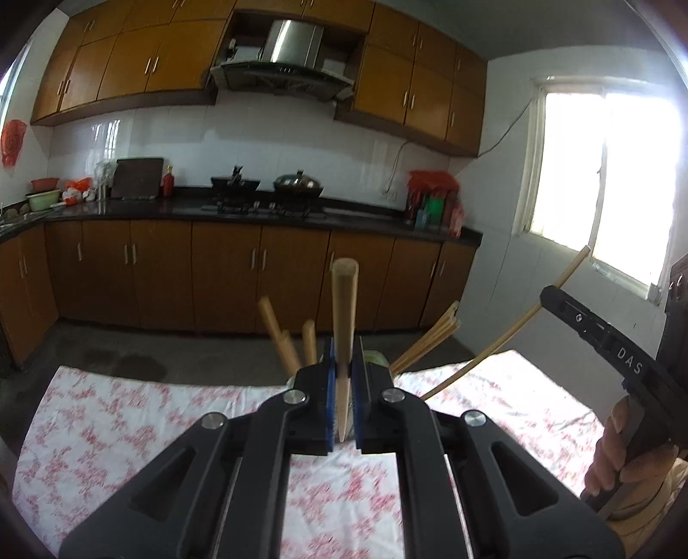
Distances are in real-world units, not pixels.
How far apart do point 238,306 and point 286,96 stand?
148.4 cm

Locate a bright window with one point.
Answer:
[611, 172]

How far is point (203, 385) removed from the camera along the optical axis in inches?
44.03

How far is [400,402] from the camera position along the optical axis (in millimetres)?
76

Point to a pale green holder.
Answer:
(373, 358)

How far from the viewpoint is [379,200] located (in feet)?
6.762

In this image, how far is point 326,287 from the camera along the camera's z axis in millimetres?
1564

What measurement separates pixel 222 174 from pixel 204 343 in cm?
113.5

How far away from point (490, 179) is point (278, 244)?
1.614m

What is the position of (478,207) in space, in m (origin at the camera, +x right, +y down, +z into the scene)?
(1.075, -0.580, 1.831)

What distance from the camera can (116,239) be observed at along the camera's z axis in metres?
1.032

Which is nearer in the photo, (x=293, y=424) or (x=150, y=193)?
(x=293, y=424)

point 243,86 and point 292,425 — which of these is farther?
point 243,86

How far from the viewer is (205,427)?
6.1 cm

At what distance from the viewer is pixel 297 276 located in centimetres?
148.2

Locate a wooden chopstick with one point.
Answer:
(344, 318)

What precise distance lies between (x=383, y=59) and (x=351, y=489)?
203.2cm

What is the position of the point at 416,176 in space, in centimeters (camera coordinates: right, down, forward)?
(60.6, -84.7, 197.7)

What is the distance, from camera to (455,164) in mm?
2051

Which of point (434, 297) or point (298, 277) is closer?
point (298, 277)
